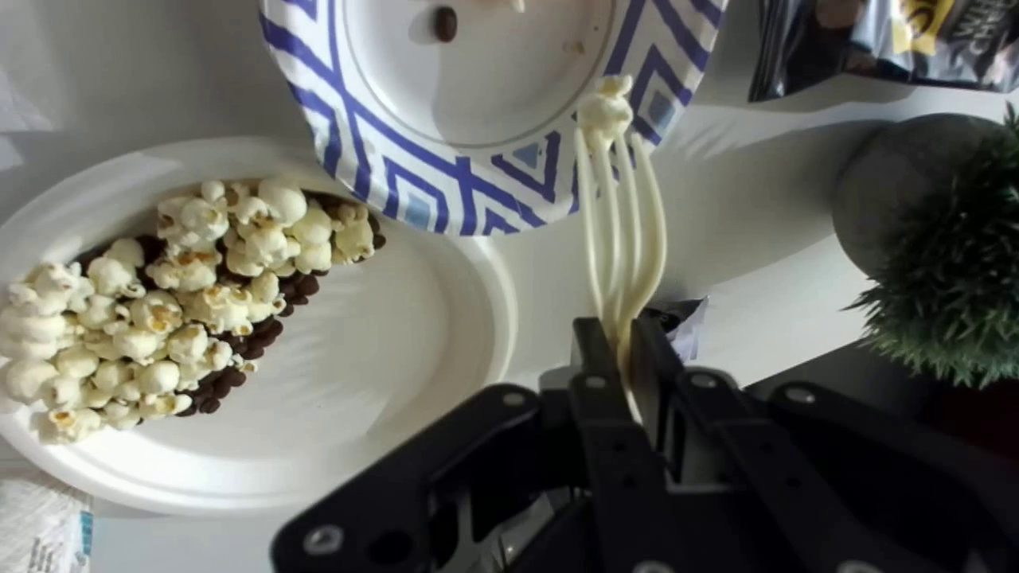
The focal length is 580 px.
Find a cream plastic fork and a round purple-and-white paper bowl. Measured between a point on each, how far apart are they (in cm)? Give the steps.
Cream plastic fork: pixel (618, 306), depth ≈ 17.1 cm
Round purple-and-white paper bowl: pixel (477, 187), depth ≈ 22.8 cm
Offset across the image ≈ 6.4 cm
Depth offset = 22.8 - 17.1 = 5.7 cm
Total distance = sqrt(offset across the image^2 + depth offset^2) = sqrt(6.4^2 + 5.7^2) = 8.6 cm
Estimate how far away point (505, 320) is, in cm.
28.4
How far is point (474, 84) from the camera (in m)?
0.23
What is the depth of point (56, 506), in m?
0.27
